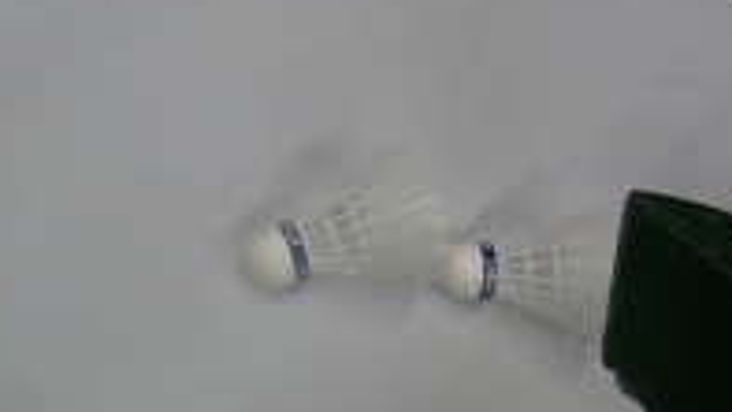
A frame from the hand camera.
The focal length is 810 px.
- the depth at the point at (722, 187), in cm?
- The point at (722, 187) appears at a camera distance of 48.9cm.
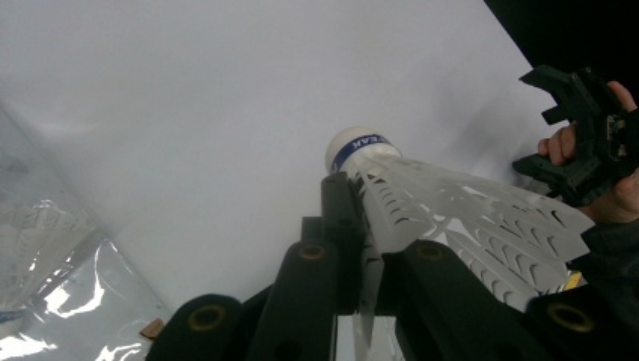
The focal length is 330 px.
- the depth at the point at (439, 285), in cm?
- The point at (439, 285) appears at a camera distance of 6.2cm.
